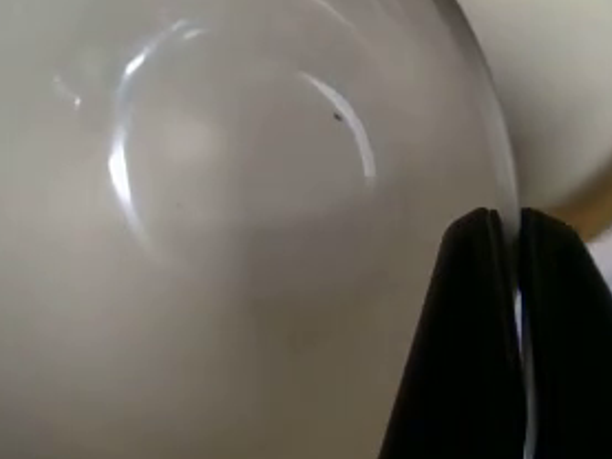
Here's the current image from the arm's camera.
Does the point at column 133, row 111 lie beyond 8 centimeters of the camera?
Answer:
yes
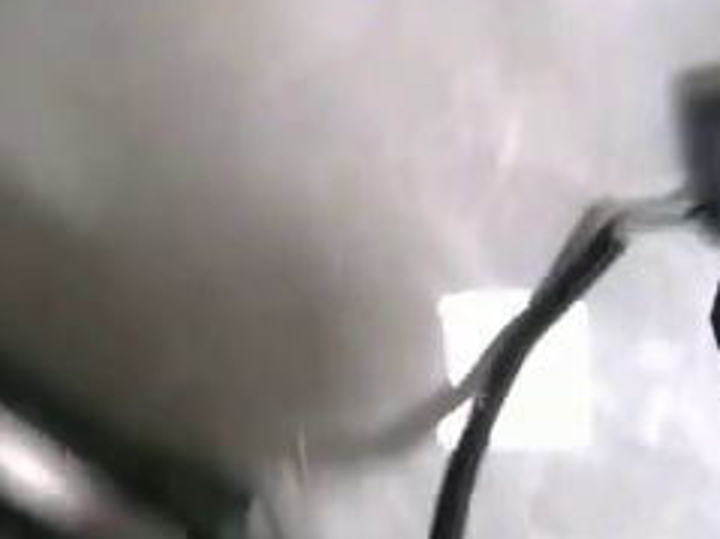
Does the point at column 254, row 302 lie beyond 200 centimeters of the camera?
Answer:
no
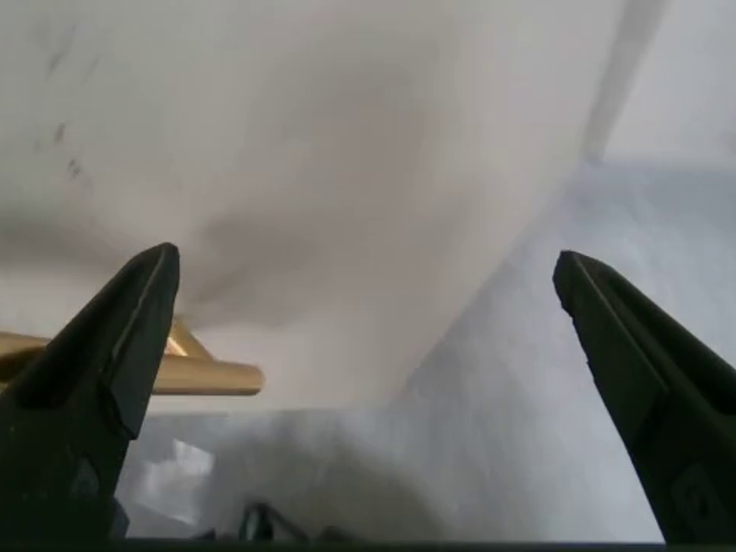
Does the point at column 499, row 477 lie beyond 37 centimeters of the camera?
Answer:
yes
